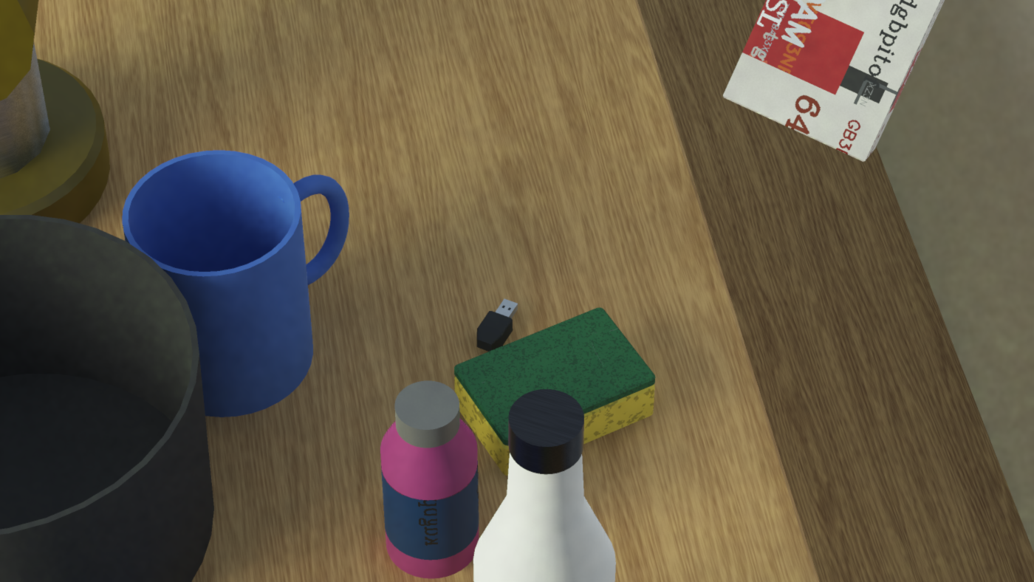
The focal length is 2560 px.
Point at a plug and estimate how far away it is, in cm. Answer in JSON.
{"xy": [496, 326], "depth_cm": 134.1}
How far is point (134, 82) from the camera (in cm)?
148.7
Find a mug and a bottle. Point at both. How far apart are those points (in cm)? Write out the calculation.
Mug: at (252, 298), depth ≈ 125.5 cm
Bottle: at (430, 483), depth ≈ 118.9 cm
Gap in the image plane ≈ 12.4 cm
Depth gap = 125.5 - 118.9 = 6.6 cm
Straight-line distance = sqrt(gap in the image plane^2 + depth gap^2) = sqrt(12.4^2 + 6.6^2) = 14.0 cm
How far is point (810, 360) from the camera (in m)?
2.157
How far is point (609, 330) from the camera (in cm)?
131.2
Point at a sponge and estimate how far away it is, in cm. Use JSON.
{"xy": [559, 363], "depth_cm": 129.6}
